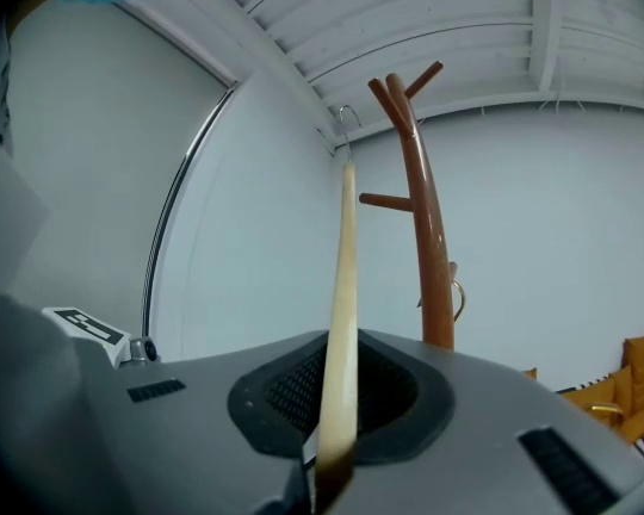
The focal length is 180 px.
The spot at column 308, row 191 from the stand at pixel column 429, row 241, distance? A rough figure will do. 119 cm.
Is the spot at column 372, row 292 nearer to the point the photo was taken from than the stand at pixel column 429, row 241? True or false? False.
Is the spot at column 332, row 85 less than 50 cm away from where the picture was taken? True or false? False.
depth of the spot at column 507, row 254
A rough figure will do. 74 cm.
